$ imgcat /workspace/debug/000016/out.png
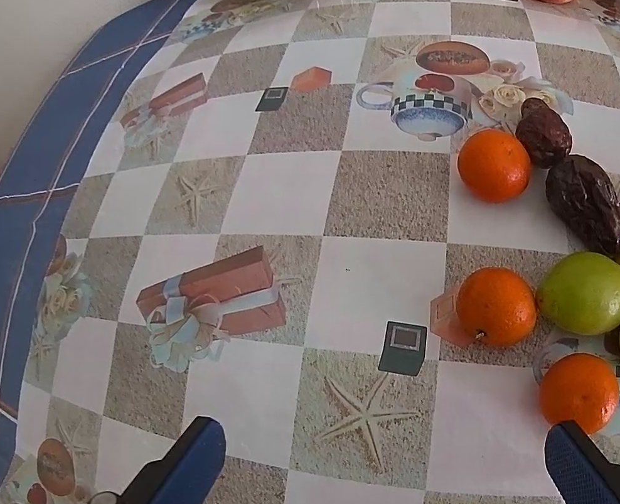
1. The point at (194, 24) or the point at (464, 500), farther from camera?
point at (194, 24)
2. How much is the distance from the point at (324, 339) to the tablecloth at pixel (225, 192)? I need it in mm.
120
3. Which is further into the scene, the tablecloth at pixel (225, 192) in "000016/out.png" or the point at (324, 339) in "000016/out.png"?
tablecloth at pixel (225, 192) in "000016/out.png"
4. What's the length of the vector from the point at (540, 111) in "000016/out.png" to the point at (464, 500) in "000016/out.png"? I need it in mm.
204
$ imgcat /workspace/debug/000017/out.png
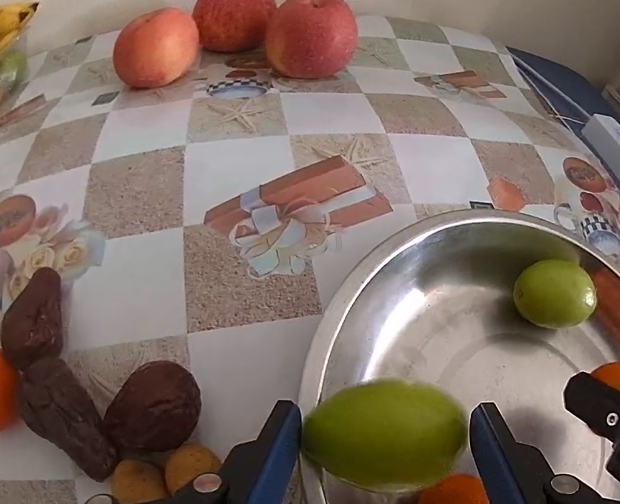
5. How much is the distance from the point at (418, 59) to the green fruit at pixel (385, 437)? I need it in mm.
372
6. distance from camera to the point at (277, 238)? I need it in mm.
203
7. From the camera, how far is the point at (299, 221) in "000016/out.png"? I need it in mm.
220
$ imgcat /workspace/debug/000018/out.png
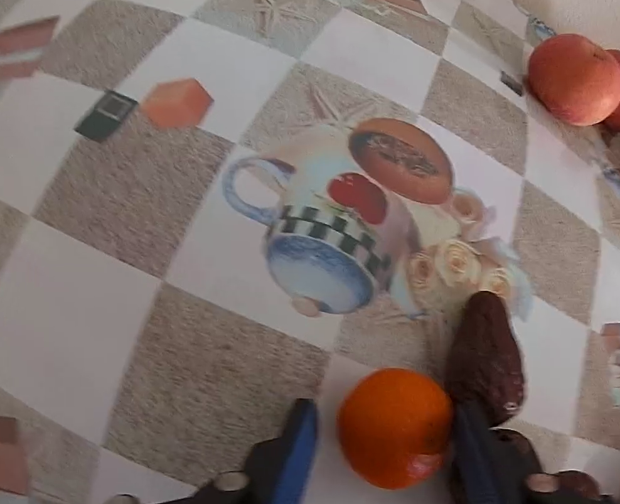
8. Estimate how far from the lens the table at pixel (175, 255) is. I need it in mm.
133
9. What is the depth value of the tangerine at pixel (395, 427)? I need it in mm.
101
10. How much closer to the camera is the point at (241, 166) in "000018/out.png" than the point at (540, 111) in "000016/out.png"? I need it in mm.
26
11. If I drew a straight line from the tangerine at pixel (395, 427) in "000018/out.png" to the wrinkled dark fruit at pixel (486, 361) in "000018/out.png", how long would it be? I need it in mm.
40
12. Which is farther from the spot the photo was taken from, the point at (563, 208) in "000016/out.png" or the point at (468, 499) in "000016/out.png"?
point at (563, 208) in "000016/out.png"
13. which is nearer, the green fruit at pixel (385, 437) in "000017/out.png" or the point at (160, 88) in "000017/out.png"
green fruit at pixel (385, 437) in "000017/out.png"
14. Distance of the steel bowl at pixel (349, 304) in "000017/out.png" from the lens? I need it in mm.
152
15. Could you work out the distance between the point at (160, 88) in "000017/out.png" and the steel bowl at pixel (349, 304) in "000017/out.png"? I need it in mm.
250
